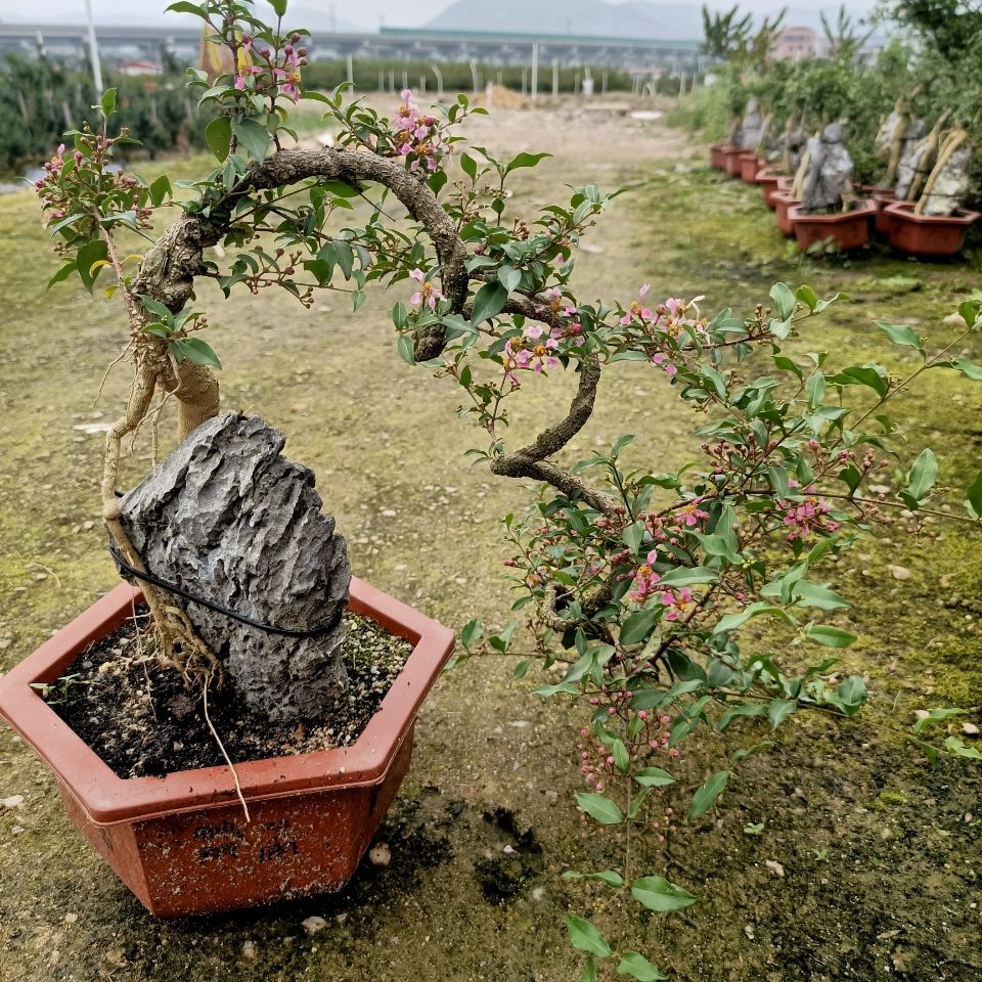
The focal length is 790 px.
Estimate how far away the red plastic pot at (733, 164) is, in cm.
742.2
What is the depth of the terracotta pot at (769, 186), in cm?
609.8
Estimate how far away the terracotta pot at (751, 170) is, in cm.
701.2
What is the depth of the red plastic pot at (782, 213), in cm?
532.8
